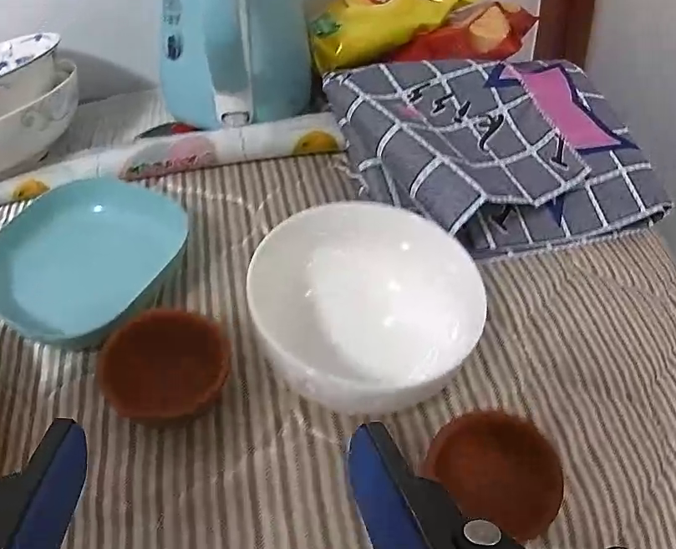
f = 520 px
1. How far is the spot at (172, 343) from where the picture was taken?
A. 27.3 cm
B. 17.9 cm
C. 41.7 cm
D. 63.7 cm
A
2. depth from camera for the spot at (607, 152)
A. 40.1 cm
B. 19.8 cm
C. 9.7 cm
A
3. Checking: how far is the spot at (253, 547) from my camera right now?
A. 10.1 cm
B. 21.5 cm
B
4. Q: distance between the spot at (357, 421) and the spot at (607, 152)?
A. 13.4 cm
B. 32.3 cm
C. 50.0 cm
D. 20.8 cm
B
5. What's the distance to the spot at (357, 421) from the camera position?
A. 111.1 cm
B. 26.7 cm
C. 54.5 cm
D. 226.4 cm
B
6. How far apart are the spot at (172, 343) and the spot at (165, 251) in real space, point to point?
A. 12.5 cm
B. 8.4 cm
B
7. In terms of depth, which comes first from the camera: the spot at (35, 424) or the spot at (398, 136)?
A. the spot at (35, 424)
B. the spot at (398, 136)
A
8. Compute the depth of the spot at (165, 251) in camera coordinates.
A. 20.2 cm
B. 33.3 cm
B
